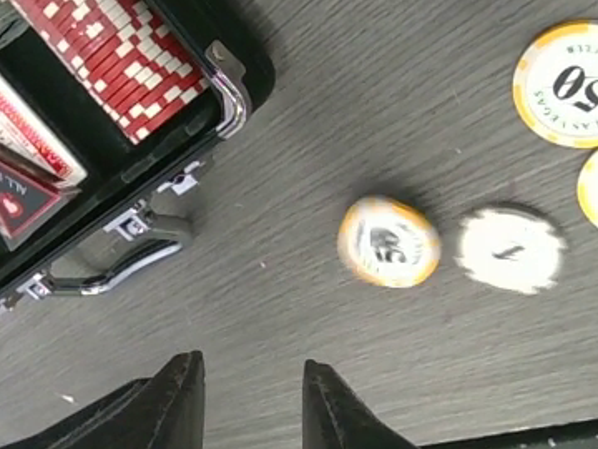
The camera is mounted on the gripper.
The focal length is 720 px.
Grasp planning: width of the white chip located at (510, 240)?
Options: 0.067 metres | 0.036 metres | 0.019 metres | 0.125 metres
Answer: 0.036 metres
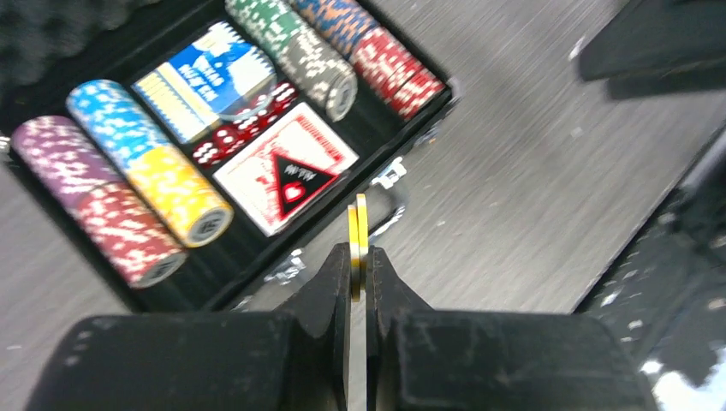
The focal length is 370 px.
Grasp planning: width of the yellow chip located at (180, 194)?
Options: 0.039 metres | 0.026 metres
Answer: 0.039 metres
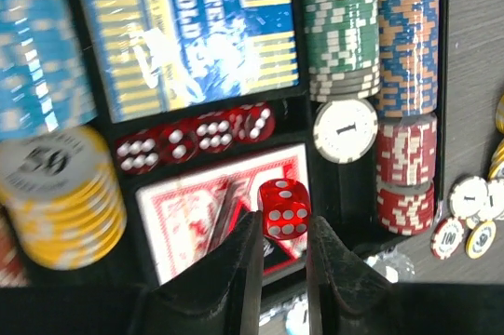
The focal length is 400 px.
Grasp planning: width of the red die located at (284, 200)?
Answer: 0.018 metres
